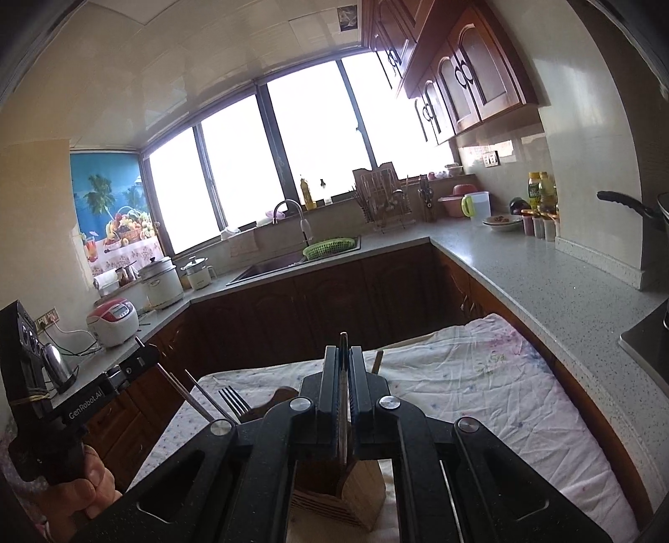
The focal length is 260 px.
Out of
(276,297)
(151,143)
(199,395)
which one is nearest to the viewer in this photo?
(199,395)

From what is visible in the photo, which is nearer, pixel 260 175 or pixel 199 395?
pixel 199 395

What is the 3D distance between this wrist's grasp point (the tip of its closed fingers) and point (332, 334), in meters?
1.178

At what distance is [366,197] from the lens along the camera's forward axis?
1.409 m

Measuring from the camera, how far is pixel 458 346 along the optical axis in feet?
1.425

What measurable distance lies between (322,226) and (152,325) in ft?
3.851

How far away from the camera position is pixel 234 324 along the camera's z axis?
4.316 ft

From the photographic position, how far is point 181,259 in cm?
182.0

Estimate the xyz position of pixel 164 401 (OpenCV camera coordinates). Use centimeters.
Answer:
(-86.5, 57.0, 95.8)

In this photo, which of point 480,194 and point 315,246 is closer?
point 480,194

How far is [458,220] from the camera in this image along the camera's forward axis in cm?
126.0

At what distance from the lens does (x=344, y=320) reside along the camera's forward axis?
1263 mm

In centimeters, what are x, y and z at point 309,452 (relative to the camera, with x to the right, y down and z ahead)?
(-0.9, 5.1, 6.6)

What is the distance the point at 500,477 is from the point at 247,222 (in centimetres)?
202.4

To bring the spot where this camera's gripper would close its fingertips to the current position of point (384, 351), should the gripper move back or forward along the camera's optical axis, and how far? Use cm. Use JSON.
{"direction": "forward", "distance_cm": 37.0}

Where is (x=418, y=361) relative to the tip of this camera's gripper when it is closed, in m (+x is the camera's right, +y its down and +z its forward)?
(0.142, 0.101, 0.308)

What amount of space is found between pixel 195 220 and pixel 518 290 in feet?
7.112

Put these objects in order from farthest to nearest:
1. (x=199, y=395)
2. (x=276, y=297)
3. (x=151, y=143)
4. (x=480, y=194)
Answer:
(x=151, y=143) → (x=276, y=297) → (x=480, y=194) → (x=199, y=395)

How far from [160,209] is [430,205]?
2.152 meters

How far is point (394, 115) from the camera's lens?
1.527 m

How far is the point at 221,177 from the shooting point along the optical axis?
173.5cm

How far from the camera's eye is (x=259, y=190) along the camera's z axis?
1.762m

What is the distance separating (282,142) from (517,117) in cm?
152.8

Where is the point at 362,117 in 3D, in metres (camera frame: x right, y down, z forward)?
(0.160, -1.194, 1.547)

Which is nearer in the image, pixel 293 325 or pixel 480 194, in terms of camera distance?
pixel 480 194

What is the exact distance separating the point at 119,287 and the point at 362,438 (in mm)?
1868

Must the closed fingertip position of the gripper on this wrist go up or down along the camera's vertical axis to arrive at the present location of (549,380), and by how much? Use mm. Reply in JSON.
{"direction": "down", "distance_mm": 108}
